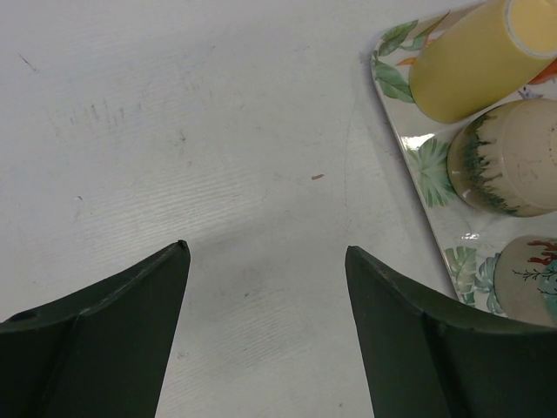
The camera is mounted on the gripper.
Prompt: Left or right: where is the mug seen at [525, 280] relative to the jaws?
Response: right

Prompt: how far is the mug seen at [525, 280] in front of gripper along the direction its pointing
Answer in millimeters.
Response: 69mm

